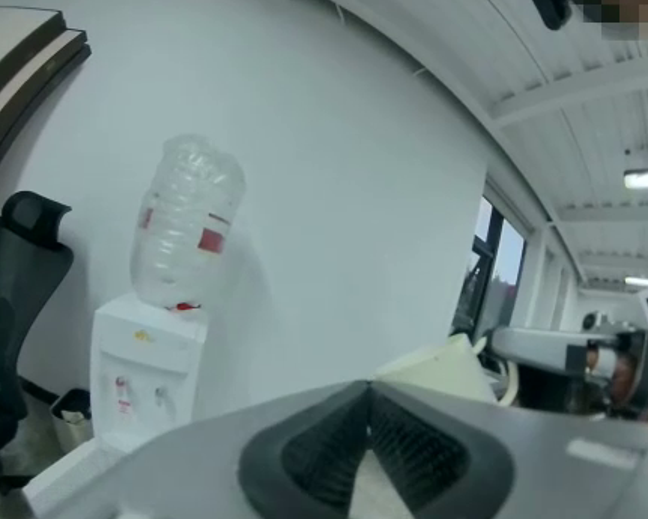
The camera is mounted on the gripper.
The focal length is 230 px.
Looking through the camera, the spot at (390, 426) is about 0.08 m away.
The spot at (345, 106) has a depth from the camera of 1.14 m.
The range from the camera to the spot at (499, 203) is 2.15 m.
The camera sees the spot at (469, 233) at a depth of 1.61 m.
From the viewpoint of this photo, the spot at (259, 295) is 1.02 m away.
